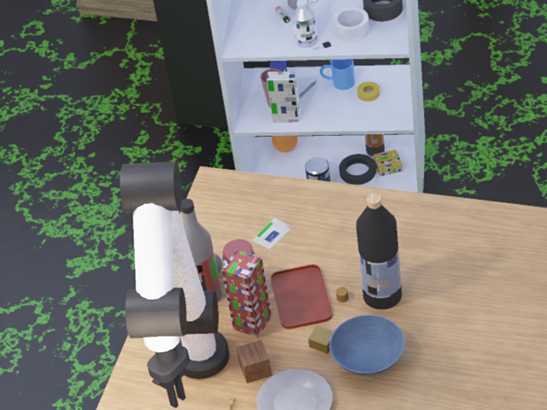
the spot at pixel (520, 133) camera depth (m) ... 5.2
lens-to-bottle near (379, 255) distance (m) ... 3.5
the bowl near (367, 344) z-depth (m) ... 3.6
depth reading for the block near (254, 361) (m) ... 3.5
the spot at pixel (299, 61) depth (m) ... 5.6
camera depth of the spot at pixel (430, 311) (m) ... 3.6
the spot at pixel (185, 285) depth from viewpoint (m) ... 3.3
